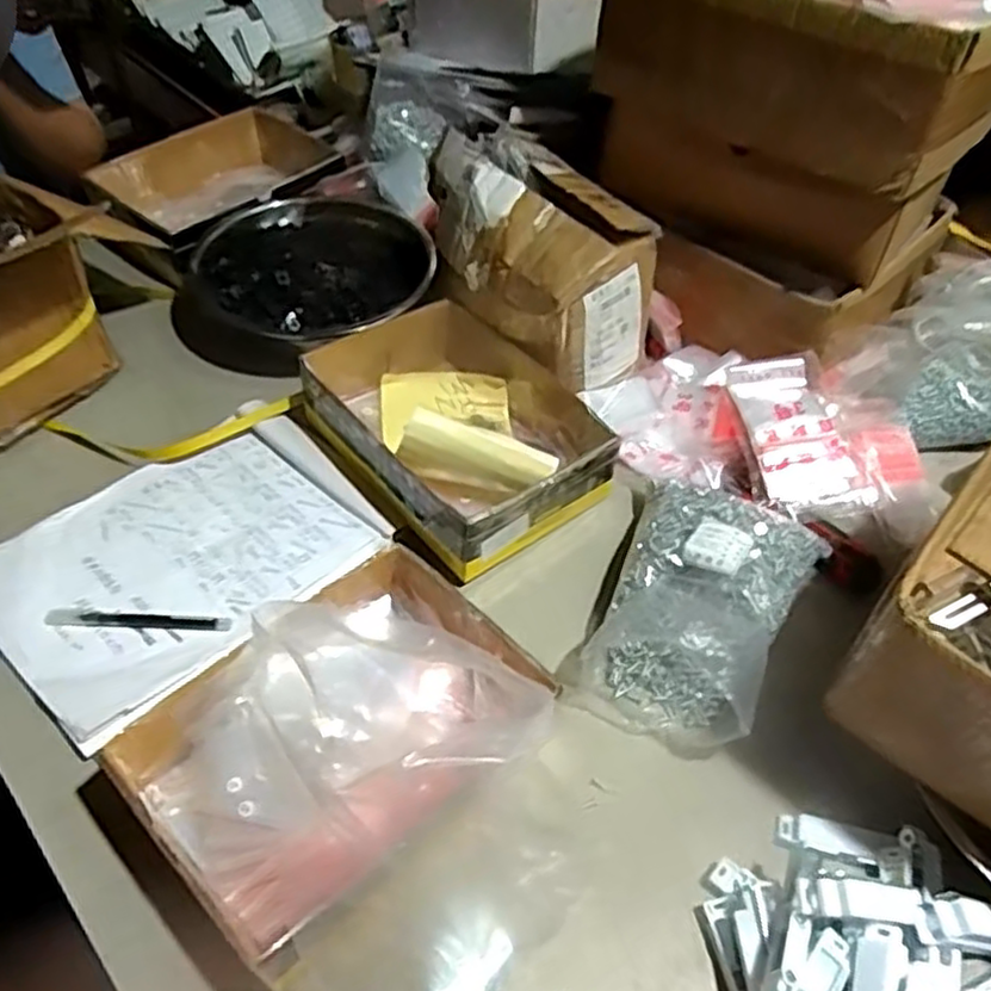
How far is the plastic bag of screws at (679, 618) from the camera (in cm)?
63.6
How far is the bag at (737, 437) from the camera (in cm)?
77.7
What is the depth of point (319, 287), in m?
0.819
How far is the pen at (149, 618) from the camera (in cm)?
63.5
